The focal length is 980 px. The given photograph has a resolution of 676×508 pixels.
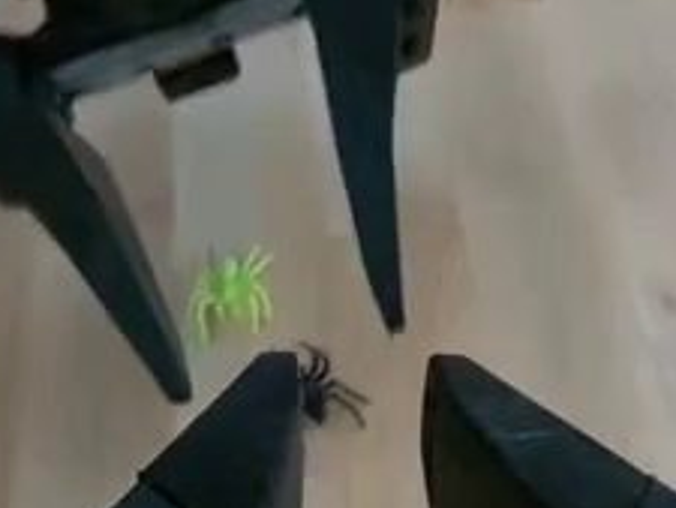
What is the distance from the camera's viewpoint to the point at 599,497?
0.243 feet

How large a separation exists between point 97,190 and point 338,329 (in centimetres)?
9.5

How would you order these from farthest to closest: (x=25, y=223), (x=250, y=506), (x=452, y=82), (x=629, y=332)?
(x=452, y=82), (x=25, y=223), (x=629, y=332), (x=250, y=506)

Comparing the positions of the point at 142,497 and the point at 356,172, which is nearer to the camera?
the point at 142,497

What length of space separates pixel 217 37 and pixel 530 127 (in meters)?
0.13

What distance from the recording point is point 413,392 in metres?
0.27

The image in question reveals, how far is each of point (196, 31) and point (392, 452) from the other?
0.395 feet

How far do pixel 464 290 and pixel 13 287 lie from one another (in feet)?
0.45

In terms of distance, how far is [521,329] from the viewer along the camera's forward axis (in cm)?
28.0

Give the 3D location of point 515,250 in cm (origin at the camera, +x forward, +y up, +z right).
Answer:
(29.5, 0.1, 5.2)

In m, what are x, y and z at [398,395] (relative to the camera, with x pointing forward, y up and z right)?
(0.272, -0.039, 0.016)

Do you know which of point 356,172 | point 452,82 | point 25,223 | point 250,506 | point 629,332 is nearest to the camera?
point 250,506

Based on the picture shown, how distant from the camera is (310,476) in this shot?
0.852ft

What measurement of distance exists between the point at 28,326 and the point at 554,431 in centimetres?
23.3

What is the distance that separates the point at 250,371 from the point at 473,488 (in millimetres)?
25

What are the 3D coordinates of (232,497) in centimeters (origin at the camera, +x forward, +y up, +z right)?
(7.2, -1.8, -0.8)

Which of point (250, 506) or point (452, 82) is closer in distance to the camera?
point (250, 506)

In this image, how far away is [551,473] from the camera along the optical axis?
78mm

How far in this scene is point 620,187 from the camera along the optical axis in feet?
1.00

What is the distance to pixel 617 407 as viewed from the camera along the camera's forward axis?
0.872ft

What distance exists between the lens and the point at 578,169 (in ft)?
1.02

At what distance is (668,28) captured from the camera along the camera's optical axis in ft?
1.12
